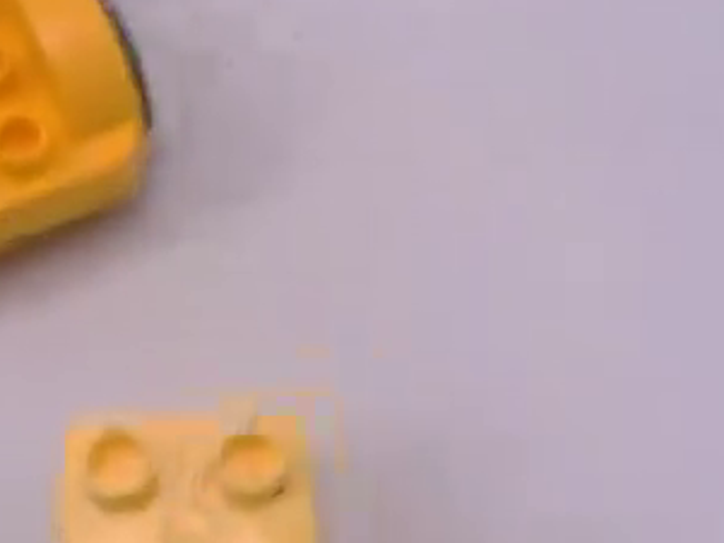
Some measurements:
Estimate the depth separation of the spot at pixel (602, 421) relative to the spot at pixel (90, 440). Report lengths in centimeters. Round it. Just the number. 4
Estimate the depth separation of the spot at pixel (479, 6) relative to the spot at pixel (198, 325). Report lengths in centimeters. Round it. Just the number. 5
Estimate the depth separation of the spot at pixel (684, 73) relative to the spot at pixel (205, 476). Report lengths in centimeters. Round it. Just the number. 8
I want to know how far the spot at pixel (624, 229) is from the camera. Report lengths in centimeters. Round it. Just the number. 17
